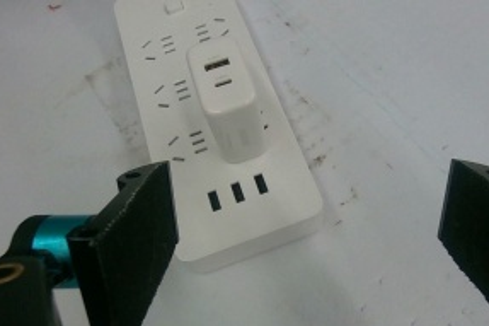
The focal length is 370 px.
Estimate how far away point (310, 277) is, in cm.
21.7
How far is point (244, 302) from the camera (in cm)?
21.5
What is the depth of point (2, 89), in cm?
29.1
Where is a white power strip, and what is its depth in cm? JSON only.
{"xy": [217, 130], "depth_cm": 18.8}
